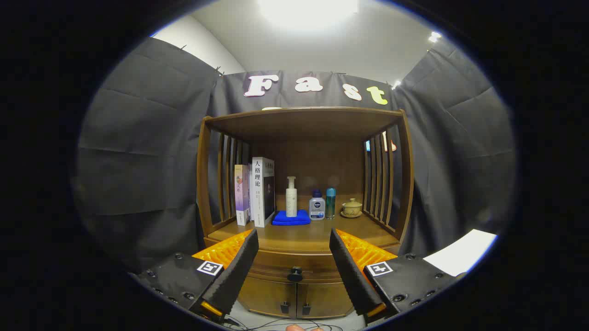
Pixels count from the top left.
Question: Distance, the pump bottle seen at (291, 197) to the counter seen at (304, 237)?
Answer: Straight-line distance, the pump bottle seen at (291, 197) to the counter seen at (304, 237): 20.4 centimeters.

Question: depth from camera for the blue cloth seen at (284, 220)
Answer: The blue cloth seen at (284, 220) is at a depth of 50.7 centimeters.

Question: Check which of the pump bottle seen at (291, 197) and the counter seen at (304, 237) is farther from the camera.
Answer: For the pump bottle seen at (291, 197) versus the counter seen at (304, 237), the deeper object is the pump bottle.

